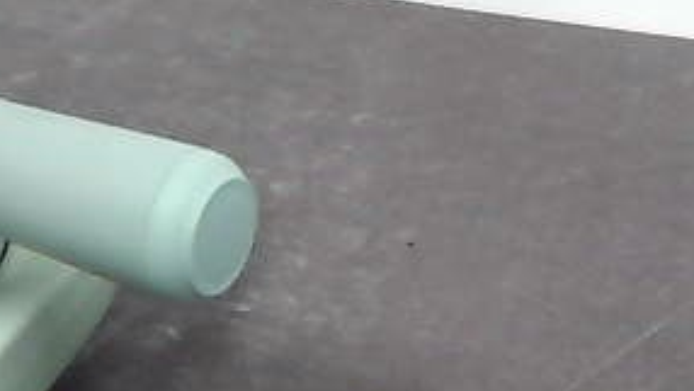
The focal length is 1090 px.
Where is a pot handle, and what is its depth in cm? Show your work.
Position in the image: (149, 212)
Opposite edges: (33, 246), (65, 117)
Size in the image = sqrt((65 - 33)^2 + (246 - 117)^2) = 133 px
Real size: about 2.8 cm
Distance = focal length * real size / size in the image = 1090 * 2.8 / 133 = 22.9 cm
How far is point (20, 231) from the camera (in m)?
0.222
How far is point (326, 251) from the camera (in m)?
0.434
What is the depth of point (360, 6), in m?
0.709
